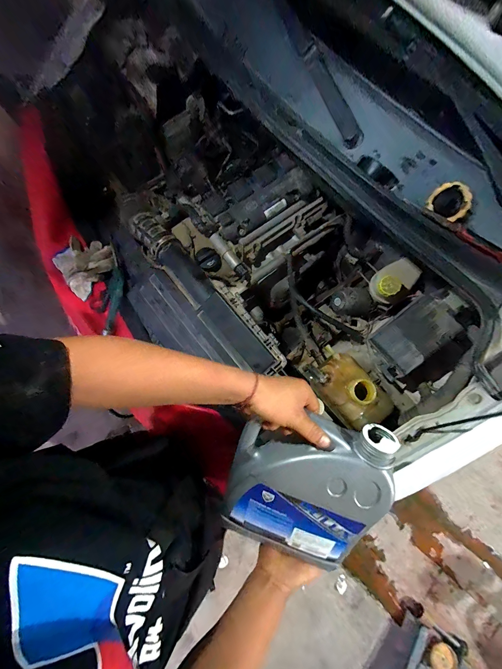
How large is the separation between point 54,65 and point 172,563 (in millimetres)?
1116

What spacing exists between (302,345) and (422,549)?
3.926 ft

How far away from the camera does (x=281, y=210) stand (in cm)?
74.0

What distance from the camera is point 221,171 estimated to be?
31.91 inches

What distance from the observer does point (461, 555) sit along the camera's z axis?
126.8 cm

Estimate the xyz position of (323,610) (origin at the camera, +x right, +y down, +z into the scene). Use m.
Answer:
(0.317, 1.201, 1.192)

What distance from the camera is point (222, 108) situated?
2.930 ft

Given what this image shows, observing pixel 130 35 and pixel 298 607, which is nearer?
pixel 130 35

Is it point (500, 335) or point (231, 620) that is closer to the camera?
point (231, 620)

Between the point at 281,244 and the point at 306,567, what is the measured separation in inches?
30.61

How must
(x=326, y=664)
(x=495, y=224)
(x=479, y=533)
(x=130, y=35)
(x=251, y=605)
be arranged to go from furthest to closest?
1. (x=479, y=533)
2. (x=326, y=664)
3. (x=130, y=35)
4. (x=495, y=224)
5. (x=251, y=605)

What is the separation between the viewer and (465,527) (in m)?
1.292

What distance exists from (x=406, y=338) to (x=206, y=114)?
0.922 meters

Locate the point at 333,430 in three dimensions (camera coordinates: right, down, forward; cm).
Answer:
(11.7, 13.6, 38.7)

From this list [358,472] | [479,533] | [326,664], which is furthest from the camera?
[479,533]

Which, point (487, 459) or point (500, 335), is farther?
point (487, 459)

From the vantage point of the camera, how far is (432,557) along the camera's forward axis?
1265 mm

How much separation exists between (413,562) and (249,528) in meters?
1.330

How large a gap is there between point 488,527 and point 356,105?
5.917 feet

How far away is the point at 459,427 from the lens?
0.484 m

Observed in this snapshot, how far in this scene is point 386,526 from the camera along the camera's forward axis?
1283mm

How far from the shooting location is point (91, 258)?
2.168 feet

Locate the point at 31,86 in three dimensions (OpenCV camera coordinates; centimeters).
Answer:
(-58.8, -66.5, 73.5)
